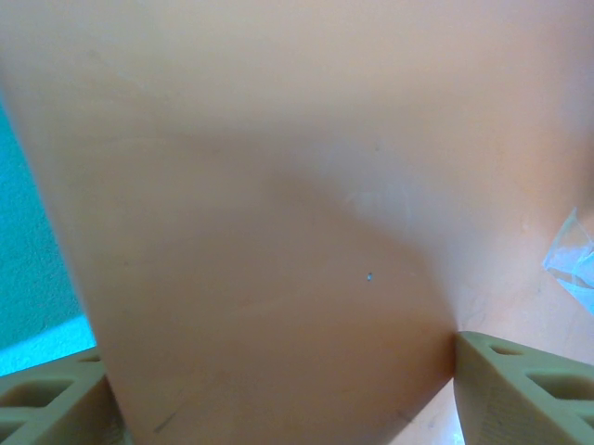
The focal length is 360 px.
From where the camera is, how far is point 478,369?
0.258 ft

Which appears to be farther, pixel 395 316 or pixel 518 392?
pixel 395 316

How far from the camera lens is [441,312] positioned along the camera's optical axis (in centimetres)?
9.4

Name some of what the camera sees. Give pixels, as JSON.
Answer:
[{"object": "paper", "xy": [574, 257]}]

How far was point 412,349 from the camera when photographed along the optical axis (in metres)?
0.092

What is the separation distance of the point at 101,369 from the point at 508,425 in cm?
8.2

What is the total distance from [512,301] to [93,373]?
0.110m

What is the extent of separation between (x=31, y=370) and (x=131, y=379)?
0.020 m

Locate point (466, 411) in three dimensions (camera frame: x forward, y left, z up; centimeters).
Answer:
(8.5, -4.1, -4.5)

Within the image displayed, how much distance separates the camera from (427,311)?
0.093 m

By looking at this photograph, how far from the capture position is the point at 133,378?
83 millimetres

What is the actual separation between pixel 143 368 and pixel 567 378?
8.9cm

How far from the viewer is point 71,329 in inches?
3.96

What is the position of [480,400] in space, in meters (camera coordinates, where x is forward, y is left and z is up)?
(0.078, -0.041, -0.039)

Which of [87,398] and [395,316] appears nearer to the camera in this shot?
[87,398]

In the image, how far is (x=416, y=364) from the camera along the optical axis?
0.094m

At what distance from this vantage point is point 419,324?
92mm
